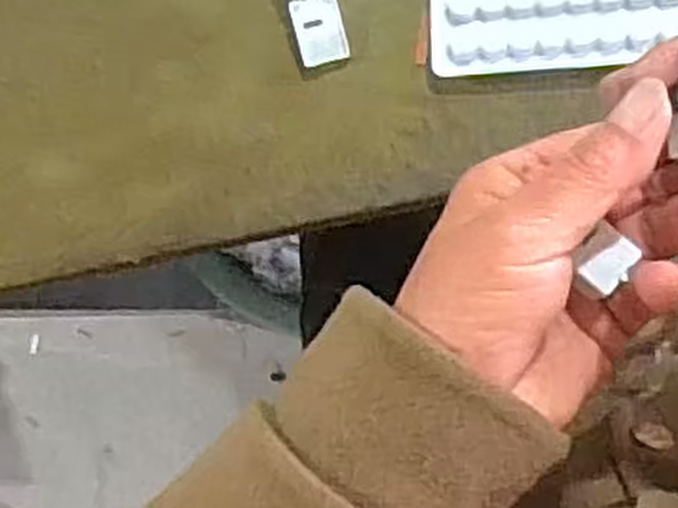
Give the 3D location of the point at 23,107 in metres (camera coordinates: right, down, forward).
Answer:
(-0.135, -0.063, 0.416)

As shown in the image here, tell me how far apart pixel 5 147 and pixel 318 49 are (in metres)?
0.145

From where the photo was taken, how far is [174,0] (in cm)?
40.2

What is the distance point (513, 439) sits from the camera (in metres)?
0.259

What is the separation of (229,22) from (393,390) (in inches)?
8.01

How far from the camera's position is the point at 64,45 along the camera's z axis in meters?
0.414

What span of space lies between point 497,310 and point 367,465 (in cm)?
5.7

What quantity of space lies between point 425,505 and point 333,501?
2.6 cm

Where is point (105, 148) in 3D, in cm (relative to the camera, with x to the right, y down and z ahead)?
(-9.8, -4.4, 40.5)

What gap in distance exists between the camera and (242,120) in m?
0.393

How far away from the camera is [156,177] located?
1.306 feet

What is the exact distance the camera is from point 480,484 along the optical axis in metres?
0.261

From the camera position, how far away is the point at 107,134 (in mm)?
405

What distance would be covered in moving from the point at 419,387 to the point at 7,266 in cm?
23.6

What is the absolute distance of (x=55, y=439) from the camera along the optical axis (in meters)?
1.204

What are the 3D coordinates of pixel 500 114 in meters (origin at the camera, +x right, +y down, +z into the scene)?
(0.065, -0.055, 0.365)

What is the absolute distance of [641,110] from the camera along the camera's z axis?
0.836 feet
